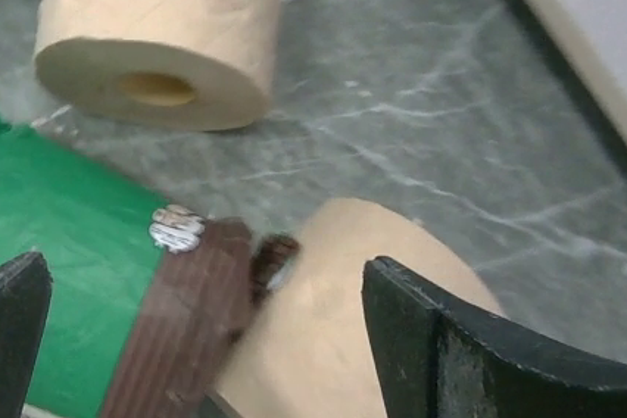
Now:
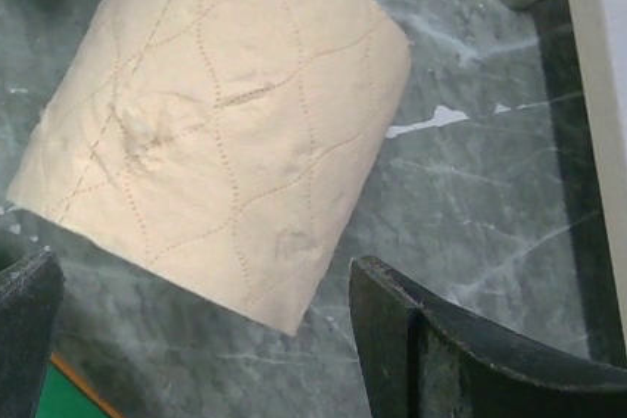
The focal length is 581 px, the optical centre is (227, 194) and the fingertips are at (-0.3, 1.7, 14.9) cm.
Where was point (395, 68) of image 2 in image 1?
out of view
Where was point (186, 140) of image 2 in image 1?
out of view
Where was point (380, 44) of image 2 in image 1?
out of view
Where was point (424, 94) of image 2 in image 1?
out of view
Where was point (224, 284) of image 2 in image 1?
[182, 35]
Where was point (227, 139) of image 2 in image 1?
out of view
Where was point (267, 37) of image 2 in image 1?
out of view
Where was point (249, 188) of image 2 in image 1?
out of view
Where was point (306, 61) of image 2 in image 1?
out of view
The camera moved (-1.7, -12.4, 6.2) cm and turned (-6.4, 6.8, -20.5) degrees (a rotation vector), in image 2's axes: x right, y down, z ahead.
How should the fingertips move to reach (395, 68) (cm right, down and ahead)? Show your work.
Match in image 1: out of view, so can't triangulate
Estimated depth ≈ 19.3 cm
Right of the camera = (x - centre x) × depth / focal length = (395 - 227) × 19.3 / 581 = 5.6 cm
Down from the camera = (y - centre y) × depth / focal length = (68 - 194) × 19.3 / 581 = -4.2 cm
Offset = (right, down, depth) - fingertips = (5.6, -4.2, 19.3) - (-0.3, 1.7, 14.9) = (5.9, -5.9, 4.4) cm
Would the fingertips close on that exact spot? no
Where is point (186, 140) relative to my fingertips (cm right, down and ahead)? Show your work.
Match in image 1: out of view, so can't triangulate
Estimated depth ≈ 16.3 cm
Right of the camera = (x - centre x) × depth / focal length = (186 - 227) × 16.3 / 581 = -1.2 cm
Down from the camera = (y - centre y) × depth / focal length = (140 - 194) × 16.3 / 581 = -1.5 cm
Offset = (right, down, depth) - fingertips = (-1.2, -1.5, 16.3) - (-0.3, 1.7, 14.9) = (-0.9, -3.2, 1.4) cm
Would the fingertips close on that exact spot? no
